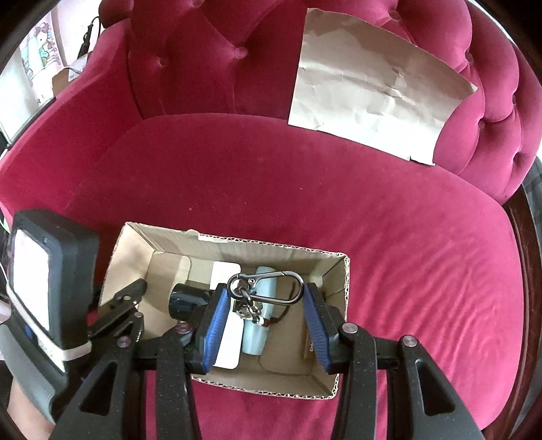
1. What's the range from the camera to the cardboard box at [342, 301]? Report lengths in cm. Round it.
The cardboard box at [342, 301] appears at a camera distance of 15 centimeters.
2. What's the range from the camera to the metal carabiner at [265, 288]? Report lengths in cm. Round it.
The metal carabiner at [265, 288] appears at a camera distance of 20 centimeters.
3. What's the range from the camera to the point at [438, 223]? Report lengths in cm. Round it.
The point at [438, 223] appears at a camera distance of 26 centimeters.
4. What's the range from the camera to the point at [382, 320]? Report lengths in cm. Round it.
The point at [382, 320] appears at a camera distance of 20 centimeters.
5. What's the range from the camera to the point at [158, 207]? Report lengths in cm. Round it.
The point at [158, 207] appears at a camera distance of 26 centimeters.
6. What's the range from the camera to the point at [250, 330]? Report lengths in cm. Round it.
The point at [250, 330] appears at a camera distance of 18 centimeters.
